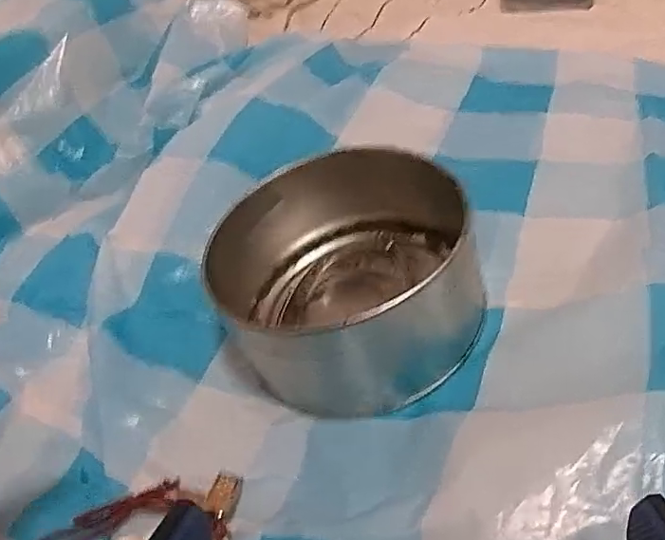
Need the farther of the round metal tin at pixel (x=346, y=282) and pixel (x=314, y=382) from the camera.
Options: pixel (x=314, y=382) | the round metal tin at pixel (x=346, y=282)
the round metal tin at pixel (x=346, y=282)
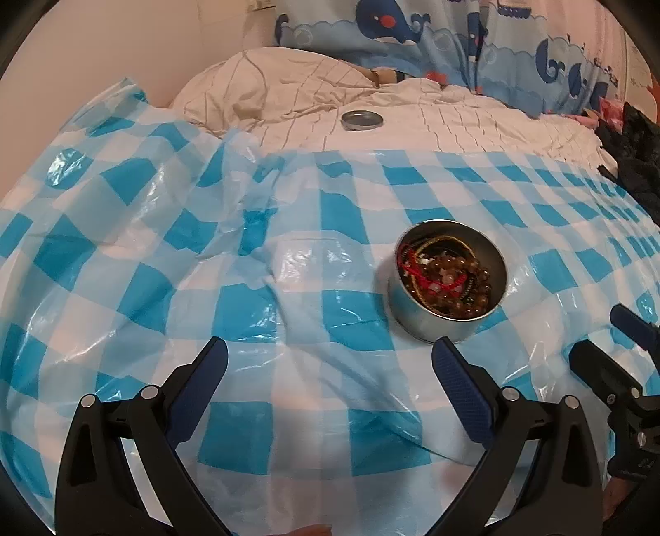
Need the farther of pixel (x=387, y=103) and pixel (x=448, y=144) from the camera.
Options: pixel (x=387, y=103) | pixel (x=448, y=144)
pixel (x=387, y=103)
